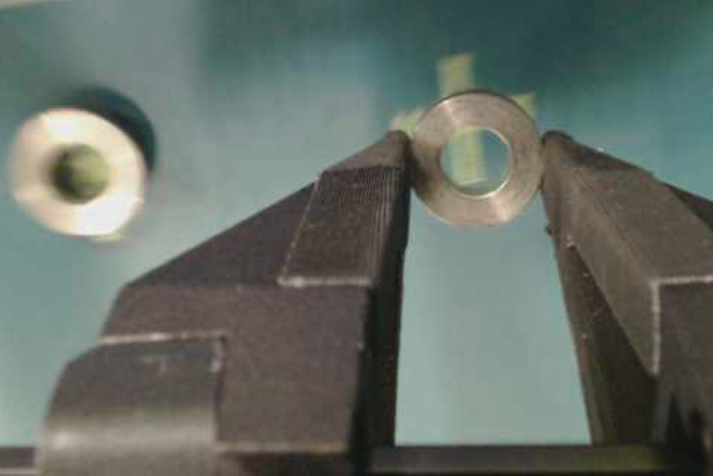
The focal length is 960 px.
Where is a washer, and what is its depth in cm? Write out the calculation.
Position in the image: (476, 108)
Opposite edges: (478, 91), (478, 226)
Apparent size = 226 − 91 = 135 px
Real size ≈ 2.2 cm
Depth = focal length × real size ÷ apparent size = 960 × 2.2 ÷ 135 = 15.6 cm
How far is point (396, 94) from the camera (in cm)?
19.5
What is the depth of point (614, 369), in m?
0.121
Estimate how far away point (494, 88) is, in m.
0.195
